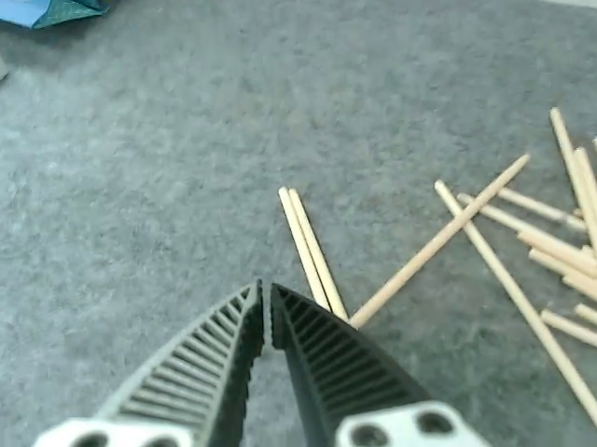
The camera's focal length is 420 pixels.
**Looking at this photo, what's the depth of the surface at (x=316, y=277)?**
The surface at (x=316, y=277) sits about 209 mm away.

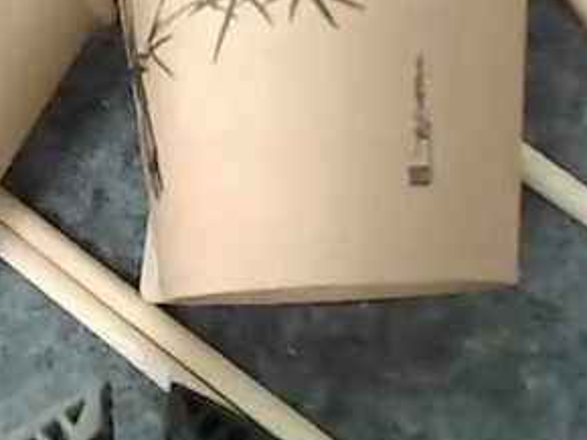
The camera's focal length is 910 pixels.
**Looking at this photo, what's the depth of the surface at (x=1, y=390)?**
The surface at (x=1, y=390) sits about 165 mm away.

